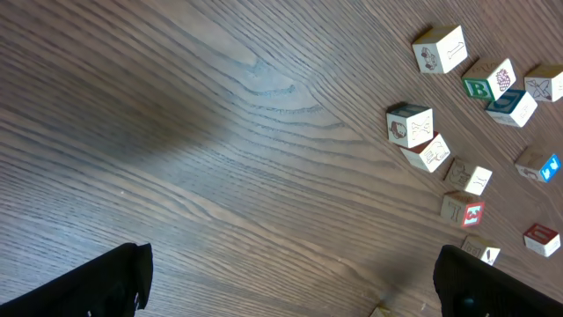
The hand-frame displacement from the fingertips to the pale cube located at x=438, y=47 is 137 millimetres to the right, 50 millimetres up and 196 millimetres forward.
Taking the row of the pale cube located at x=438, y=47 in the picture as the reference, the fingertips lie below it.
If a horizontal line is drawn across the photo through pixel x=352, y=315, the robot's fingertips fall above it.
